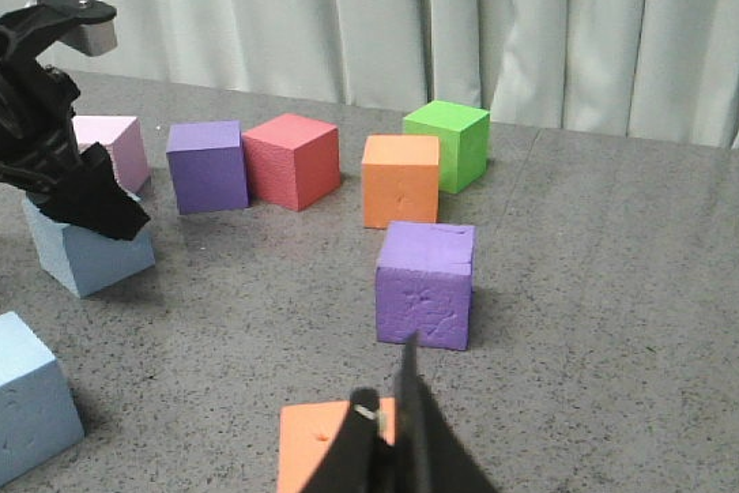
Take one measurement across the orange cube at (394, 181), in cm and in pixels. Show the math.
Physical size ≈ 6.0 cm
Edges: (362, 181), (437, 181)
Apparent size = 437 - 362 = 75 px
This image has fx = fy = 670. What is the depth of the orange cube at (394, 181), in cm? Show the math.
Distance from the camera = focal length × physical size / apparent size = 670 × 6.0 / 75 = 53.6 cm
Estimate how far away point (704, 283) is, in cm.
49.2
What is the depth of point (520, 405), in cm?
39.2
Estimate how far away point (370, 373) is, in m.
0.41
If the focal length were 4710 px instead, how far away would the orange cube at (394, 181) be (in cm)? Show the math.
Distance from the camera = focal length × physical size / apparent size = 4710 × 6.0 / 75 = 376.8 cm
